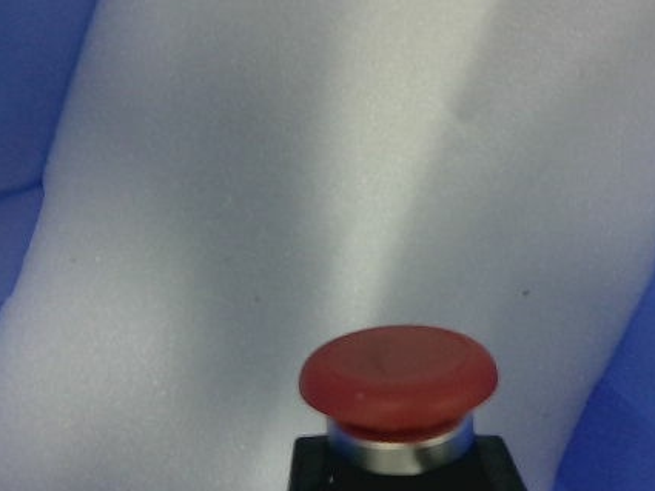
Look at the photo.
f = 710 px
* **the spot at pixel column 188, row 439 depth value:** 9.0 inches
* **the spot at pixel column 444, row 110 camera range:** 8.3 inches
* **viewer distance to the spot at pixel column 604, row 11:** 8.1 inches
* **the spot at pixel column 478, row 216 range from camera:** 8.6 inches
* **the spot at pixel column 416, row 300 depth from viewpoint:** 8.8 inches
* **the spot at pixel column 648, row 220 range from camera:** 8.6 inches
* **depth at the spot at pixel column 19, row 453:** 9.0 inches
